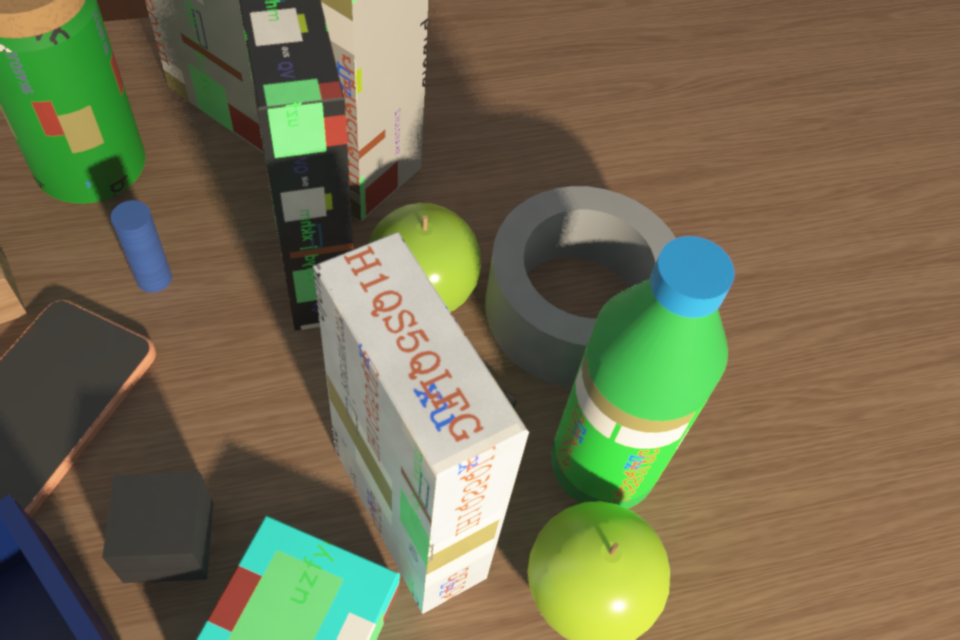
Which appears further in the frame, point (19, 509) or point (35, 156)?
point (35, 156)

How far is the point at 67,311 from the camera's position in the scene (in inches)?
21.01

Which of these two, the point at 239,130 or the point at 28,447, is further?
the point at 239,130

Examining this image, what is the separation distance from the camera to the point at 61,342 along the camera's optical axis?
523 millimetres

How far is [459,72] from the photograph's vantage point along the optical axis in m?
0.673

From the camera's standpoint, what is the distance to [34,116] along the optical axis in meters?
0.514

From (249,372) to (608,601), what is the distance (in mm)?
239

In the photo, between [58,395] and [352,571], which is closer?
[352,571]

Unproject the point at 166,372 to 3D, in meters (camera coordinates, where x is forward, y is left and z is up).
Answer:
(0.527, 0.176, -0.029)

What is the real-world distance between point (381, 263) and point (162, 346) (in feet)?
0.739

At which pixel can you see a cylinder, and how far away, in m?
(141, 245), 0.517 m

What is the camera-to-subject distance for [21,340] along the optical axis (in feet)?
1.711

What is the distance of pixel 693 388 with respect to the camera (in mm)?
394

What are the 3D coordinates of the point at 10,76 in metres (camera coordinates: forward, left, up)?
(0.490, 0.245, 0.127)

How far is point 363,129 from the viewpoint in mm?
530

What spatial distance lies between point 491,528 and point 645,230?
0.219 metres

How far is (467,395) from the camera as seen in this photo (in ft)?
1.108

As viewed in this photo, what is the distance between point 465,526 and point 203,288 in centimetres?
25.7
